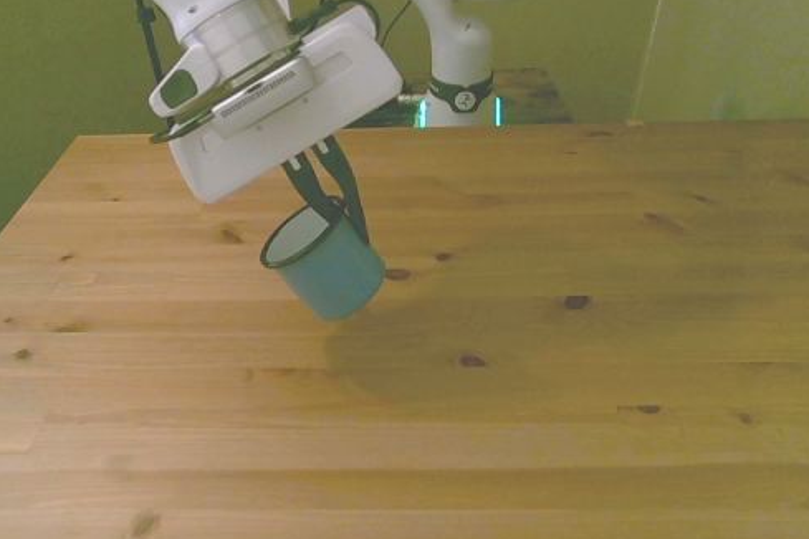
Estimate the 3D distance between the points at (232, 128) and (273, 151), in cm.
3.9
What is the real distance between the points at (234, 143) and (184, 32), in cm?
9.7
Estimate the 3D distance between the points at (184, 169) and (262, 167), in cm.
6.4
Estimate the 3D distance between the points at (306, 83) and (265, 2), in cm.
7.2
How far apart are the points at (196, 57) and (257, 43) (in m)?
0.050
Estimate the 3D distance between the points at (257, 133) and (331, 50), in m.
0.092
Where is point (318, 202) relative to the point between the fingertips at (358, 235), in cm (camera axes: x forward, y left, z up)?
-1.9, 3.4, 3.0
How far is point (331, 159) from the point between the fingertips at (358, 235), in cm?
7.5
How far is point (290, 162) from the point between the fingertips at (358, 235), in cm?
9.0
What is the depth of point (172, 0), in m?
0.502
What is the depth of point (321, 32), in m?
0.537
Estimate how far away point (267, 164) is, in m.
0.544
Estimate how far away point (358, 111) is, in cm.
53.8
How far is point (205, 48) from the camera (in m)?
0.503
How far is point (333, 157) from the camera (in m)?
0.552
